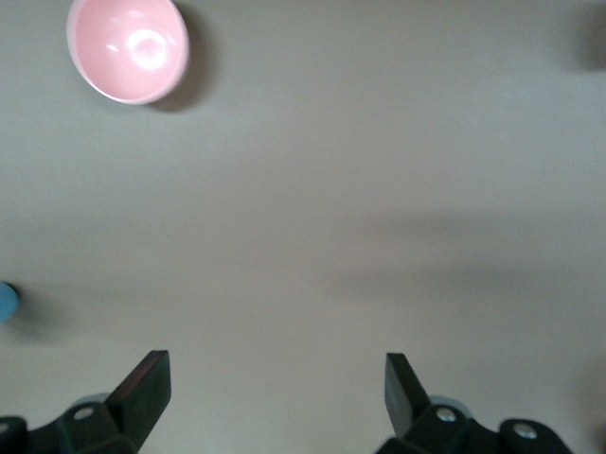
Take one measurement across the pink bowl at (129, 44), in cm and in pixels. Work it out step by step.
Physical size: about 13.8 cm
Edge pixels: (70, 52), (187, 52)
Size in pixels = 187 - 70 = 117 px
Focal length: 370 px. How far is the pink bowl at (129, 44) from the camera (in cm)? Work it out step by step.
Depth = focal length * physical size / size in pixels = 370 * 13.8 / 117 = 43.6 cm
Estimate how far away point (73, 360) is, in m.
0.579
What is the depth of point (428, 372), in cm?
56.0
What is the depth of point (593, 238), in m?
0.501
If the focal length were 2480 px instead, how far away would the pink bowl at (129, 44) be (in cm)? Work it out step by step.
Depth = focal length * physical size / size in pixels = 2480 * 13.8 / 117 = 292.5 cm
